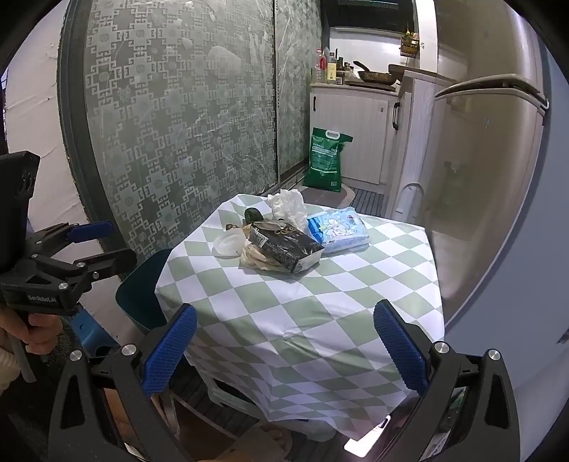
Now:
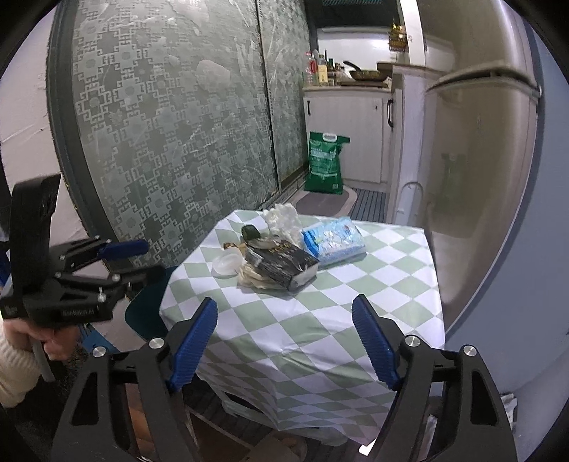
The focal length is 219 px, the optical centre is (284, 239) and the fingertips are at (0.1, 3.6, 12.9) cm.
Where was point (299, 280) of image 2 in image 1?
[304, 264]
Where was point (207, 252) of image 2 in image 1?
[209, 232]
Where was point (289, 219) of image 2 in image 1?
[295, 204]
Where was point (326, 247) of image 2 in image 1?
[331, 235]
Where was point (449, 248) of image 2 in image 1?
[449, 246]
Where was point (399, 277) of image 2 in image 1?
[400, 269]
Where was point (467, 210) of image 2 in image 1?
[467, 214]
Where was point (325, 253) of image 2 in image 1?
[329, 241]
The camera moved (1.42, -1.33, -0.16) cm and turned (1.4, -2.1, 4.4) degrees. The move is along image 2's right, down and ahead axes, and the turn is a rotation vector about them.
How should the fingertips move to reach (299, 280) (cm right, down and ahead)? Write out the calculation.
Same point in image 1: (304, 264)
Lens distortion: small
With the camera's turn undone = (304, 264) rotated by (-1.4, 2.1, -4.4) degrees = (314, 268)
Shift in x = 314 - 299 = 15 px
Pixels from centre = 314 - 284 = 30 px
Depth = (focal length * move right - pixels from centre * move ahead) / shift = (219 * 1.42 - 30 * (-0.16)) / 15 = (310.98 - (-4.8)) / 15 = 315.78 / 15 = 21.1 cm
Right of the camera = (x - centre x) * depth / focal length = (299 - 284) * 21.1 / 219 = 1.4 cm
Down from the camera = (y - centre y) * depth / focal length = (280 - 239) * 21.1 / 219 = 4.0 cm
From the fingertips = (right, down, depth) - fingertips = (1.4, 4.0, 21.1) - (0.1, 3.6, 12.9) = (1.3, 0.4, 8.2) cm
Between the fingers? no
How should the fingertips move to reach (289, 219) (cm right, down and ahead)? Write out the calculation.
Same point in image 1: (295, 204)
Lens distortion: small
With the camera's turn undone = (295, 204) rotated by (-1.4, 2.1, -4.4) degrees = (300, 208)
Shift in x = 300 - 289 = 11 px
Pixels from centre = 300 - 284 = 16 px
Depth = (focal length * move right - pixels from centre * move ahead) / shift = (219 * 1.42 - 16 * (-0.16)) / 11 = (310.98 - (-2.56)) / 11 = 313.54 / 11 = 28.5 cm
Right of the camera: about 0.8 cm
Down from the camera: about -2.7 cm
From the fingertips = (right, down, depth) - fingertips = (0.8, -2.7, 28.5) - (0.1, 3.6, 12.9) = (0.7, -6.3, 15.6) cm
Between the fingers? no
